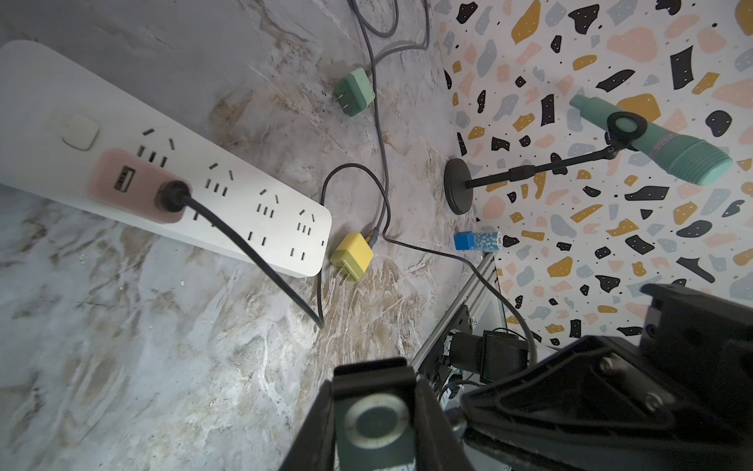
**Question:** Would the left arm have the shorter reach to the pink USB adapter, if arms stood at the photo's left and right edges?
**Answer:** yes

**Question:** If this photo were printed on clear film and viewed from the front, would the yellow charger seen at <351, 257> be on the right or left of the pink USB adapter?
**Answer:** right

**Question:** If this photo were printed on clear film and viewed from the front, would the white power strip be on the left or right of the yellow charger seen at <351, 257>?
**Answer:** left

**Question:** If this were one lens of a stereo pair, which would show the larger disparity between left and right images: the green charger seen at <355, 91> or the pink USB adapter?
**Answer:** the pink USB adapter

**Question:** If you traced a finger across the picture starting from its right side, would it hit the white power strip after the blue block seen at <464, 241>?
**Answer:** yes

